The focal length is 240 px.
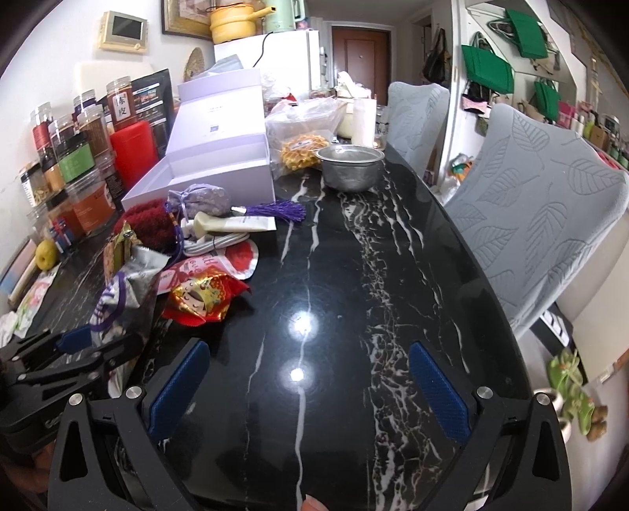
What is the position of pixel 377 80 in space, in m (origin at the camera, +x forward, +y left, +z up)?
(2.811, -1.054, 2.907)

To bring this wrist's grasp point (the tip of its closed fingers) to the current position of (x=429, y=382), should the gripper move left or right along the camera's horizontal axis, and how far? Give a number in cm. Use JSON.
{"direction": "right", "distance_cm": 4.8}

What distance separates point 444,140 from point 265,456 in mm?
2166

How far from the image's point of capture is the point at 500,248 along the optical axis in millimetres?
372

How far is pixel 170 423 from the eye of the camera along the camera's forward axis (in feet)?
0.205

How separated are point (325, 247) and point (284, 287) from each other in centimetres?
6.5

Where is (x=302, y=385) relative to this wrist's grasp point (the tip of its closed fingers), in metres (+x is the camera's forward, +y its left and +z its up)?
(0.014, 0.006, -0.039)

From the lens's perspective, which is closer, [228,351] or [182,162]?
[228,351]

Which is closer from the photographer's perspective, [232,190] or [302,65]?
[232,190]

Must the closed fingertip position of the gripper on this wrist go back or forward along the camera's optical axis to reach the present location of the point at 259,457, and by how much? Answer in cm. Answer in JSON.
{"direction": "back", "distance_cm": 2.2}

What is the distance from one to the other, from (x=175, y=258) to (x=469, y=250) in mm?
331

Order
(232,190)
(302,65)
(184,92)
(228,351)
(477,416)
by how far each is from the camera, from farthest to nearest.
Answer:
(302,65) → (184,92) → (232,190) → (228,351) → (477,416)

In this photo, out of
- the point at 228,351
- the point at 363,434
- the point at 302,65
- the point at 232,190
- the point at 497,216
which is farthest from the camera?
the point at 302,65

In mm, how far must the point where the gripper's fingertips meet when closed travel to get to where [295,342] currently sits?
43

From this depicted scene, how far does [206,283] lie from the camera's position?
171mm

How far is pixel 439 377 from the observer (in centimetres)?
7.5

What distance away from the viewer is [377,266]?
0.723 ft

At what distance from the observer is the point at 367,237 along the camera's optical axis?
9.98 inches

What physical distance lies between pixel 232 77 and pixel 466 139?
6.295 feet

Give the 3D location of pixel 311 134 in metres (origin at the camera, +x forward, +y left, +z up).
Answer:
(0.400, -0.003, 0.247)

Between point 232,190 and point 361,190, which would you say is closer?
point 232,190

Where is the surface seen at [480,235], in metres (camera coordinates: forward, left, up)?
(0.429, -0.374, 0.072)

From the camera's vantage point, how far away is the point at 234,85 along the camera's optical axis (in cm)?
47.6

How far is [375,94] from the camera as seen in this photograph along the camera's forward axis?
2985 mm

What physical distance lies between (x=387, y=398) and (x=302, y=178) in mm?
341

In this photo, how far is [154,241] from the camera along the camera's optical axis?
9.38 inches

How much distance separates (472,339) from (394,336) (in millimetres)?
69
